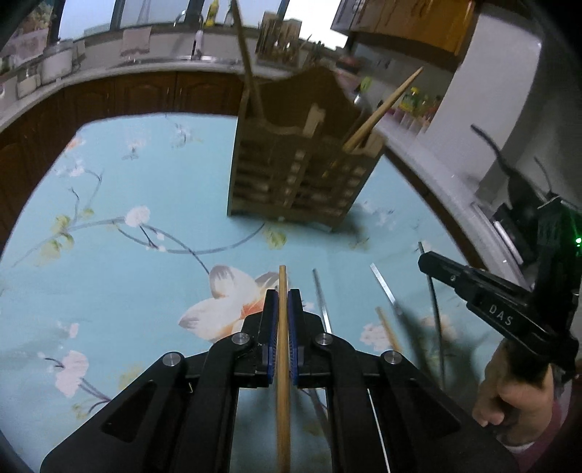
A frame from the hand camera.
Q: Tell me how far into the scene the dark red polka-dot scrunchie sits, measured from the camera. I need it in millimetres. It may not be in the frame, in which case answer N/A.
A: N/A
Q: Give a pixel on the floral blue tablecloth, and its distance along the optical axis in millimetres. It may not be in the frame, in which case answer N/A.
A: [127, 262], 179 mm
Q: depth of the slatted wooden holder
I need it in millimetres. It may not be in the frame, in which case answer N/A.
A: 225
